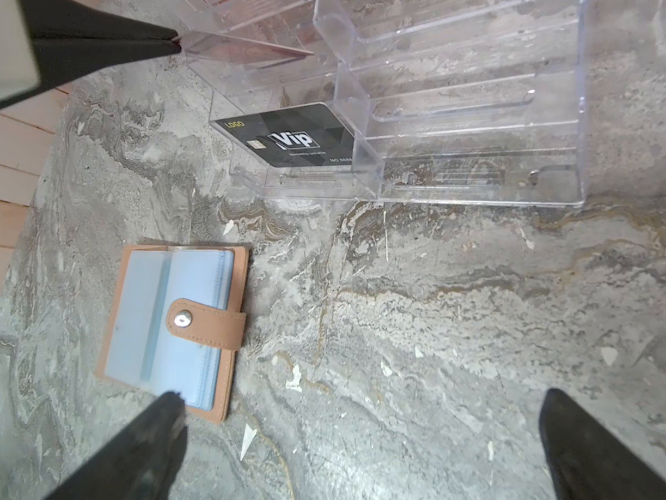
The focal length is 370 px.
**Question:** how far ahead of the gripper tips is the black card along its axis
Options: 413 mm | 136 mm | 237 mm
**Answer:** 136 mm

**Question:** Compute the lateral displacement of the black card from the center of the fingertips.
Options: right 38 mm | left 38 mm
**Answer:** left 38 mm

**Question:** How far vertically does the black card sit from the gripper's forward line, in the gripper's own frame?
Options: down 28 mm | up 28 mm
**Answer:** up 28 mm

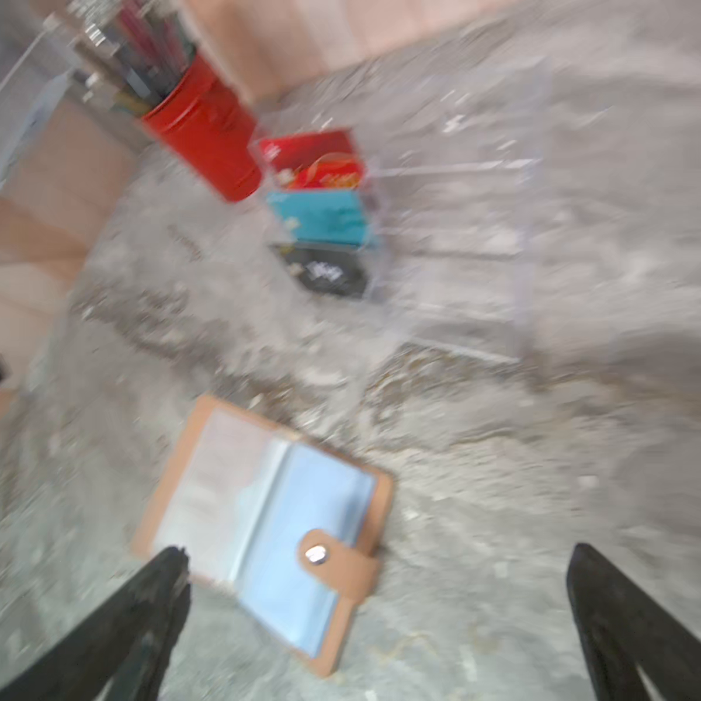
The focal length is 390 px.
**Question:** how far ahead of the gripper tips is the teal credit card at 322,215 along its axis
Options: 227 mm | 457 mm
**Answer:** 227 mm

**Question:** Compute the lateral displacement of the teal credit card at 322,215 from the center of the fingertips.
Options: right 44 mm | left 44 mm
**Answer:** left 44 mm

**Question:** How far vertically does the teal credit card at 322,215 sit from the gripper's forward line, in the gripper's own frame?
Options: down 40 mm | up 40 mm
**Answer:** up 40 mm

